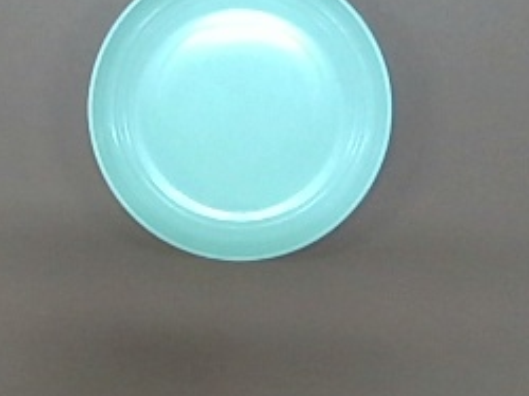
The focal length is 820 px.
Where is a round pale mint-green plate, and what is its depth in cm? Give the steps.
Pixel: (240, 109)
Endpoints: (89, 109), (390, 109)
Span in the image = 390 - 89 = 301 px
Physical span: about 19.6 cm
Depth = focal length * physical span / span in the image = 820 * 19.6 / 301 = 53.4 cm
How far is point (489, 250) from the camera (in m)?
0.57
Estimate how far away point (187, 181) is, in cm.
56.2
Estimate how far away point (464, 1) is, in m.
0.54
